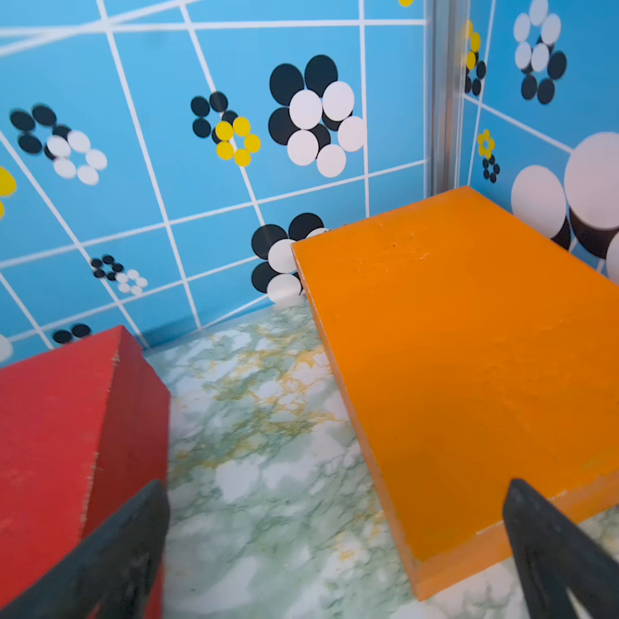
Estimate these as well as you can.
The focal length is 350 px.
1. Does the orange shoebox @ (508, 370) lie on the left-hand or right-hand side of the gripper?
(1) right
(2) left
1
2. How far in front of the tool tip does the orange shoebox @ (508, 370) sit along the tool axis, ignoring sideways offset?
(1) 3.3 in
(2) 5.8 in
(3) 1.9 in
2
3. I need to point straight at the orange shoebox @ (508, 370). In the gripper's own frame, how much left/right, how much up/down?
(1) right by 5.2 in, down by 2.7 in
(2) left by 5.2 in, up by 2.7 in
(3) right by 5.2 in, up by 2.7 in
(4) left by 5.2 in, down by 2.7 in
1
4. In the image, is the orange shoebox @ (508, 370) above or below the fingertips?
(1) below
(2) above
2
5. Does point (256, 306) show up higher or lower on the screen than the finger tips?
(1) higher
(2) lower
1
